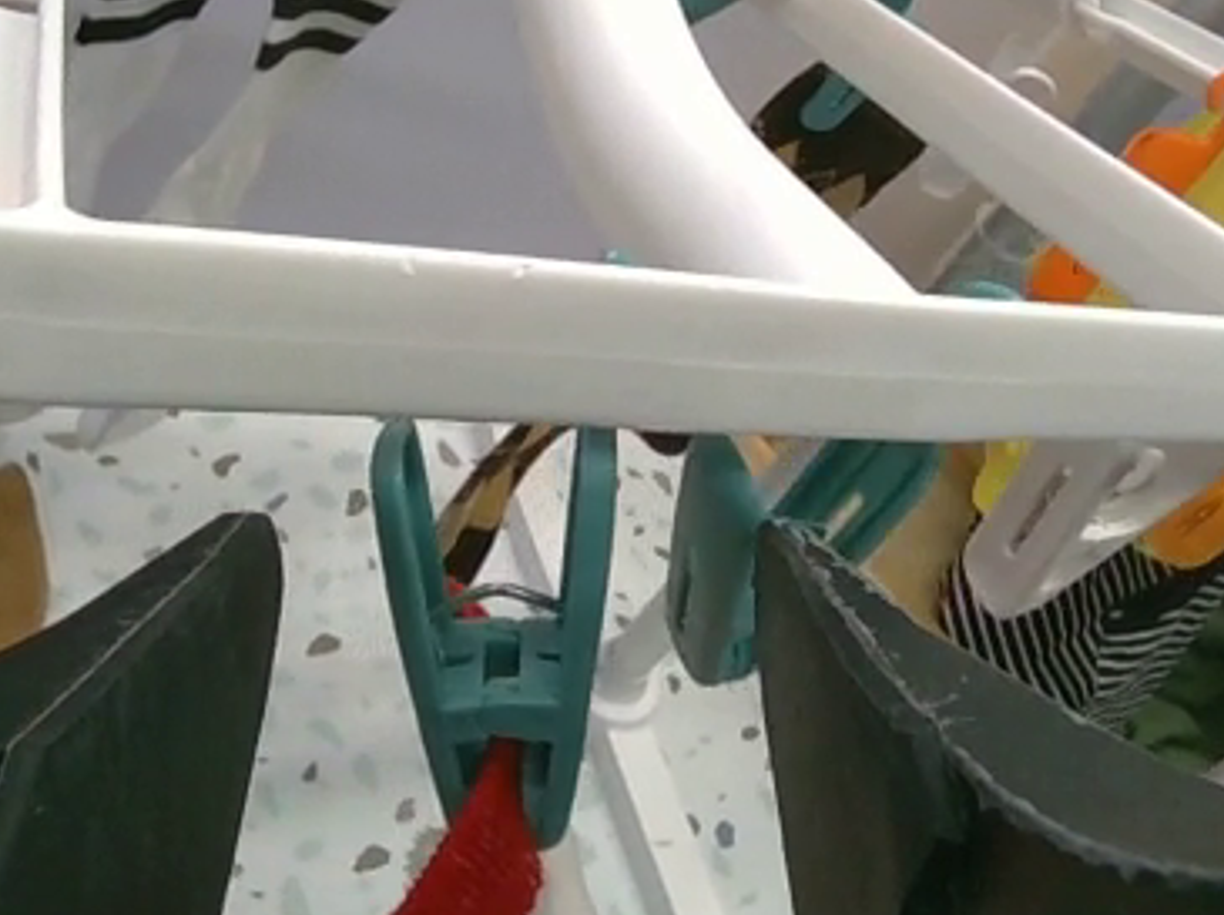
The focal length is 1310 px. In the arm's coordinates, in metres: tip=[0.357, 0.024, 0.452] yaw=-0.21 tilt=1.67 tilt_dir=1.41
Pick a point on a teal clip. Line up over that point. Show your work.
Teal clip: pixel (491, 685)
Spot straight below the gripper: (512, 541)
Gap right in the picture ≈ 0.006 m
Gap up in the picture ≈ -0.007 m
Picture right, in the arm's axes = (cos(yaw), sin(yaw)) = (cos(-0.21), sin(-0.21)) = (0.978, -0.208)
Picture up, in the arm's axes = (-sin(yaw), cos(yaw)) = (0.208, 0.978)
Move = gap right · picture right + gap up · picture up = 0.006 · (0.978, -0.208) + (-0.007) · (0.208, 0.978) = (0.004, -0.008) m
Target = tip + move = (0.357, 0.024) + (0.004, -0.008) = (0.361, 0.016) m
Distance to move = √(0.004² + (-0.008)²) = 0.009 m
Lined up before the move (within 0.02 m)? 0.009 < 0.02, so yes
